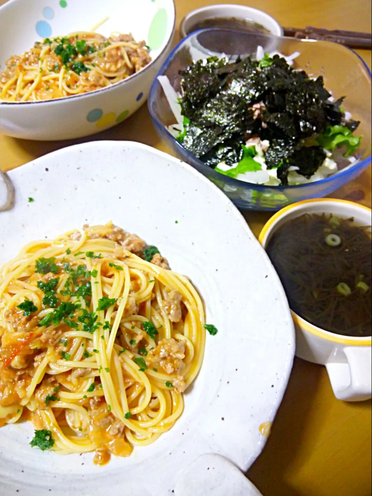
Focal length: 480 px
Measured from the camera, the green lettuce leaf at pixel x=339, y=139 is 41 cm away.
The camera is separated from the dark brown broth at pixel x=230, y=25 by 51 cm.
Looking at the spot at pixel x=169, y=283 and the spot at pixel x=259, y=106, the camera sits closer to the spot at pixel x=169, y=283.
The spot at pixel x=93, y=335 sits 33 cm from the camera.
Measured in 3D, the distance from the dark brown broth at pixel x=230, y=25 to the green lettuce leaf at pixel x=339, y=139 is 19 cm.
